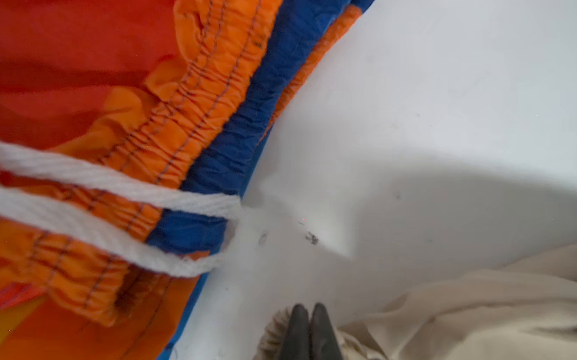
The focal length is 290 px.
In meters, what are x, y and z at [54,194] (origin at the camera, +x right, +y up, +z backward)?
(-0.067, -0.003, -0.091)

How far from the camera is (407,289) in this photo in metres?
0.152

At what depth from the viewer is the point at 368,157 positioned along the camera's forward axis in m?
0.152

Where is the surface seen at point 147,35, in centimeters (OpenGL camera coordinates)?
(-5.4, 5.2, -11.2)

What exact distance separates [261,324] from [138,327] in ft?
0.168

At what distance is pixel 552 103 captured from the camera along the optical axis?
0.554 feet

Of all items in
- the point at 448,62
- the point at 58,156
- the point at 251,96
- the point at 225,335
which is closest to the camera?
the point at 58,156

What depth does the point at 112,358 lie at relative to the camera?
0.352 feet

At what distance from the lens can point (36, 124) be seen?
0.098 metres

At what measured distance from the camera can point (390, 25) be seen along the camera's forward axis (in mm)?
157

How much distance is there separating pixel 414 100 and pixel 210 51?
0.111 m

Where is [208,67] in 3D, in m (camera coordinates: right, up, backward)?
(-0.029, 0.039, -0.106)

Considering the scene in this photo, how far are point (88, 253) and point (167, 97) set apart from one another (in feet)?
0.174

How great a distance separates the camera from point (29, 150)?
3.36 inches

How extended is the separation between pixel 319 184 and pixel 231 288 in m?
0.061

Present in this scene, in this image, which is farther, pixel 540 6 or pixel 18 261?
pixel 540 6

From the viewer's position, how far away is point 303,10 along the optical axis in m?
0.118

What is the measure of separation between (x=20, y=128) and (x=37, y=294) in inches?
2.26

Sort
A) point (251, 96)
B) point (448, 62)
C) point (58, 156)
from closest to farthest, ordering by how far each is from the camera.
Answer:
point (58, 156) → point (251, 96) → point (448, 62)

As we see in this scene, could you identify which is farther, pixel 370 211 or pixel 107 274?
pixel 370 211

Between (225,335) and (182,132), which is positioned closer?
(182,132)

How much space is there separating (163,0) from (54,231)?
3.16 inches

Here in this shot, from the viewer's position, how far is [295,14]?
0.117m
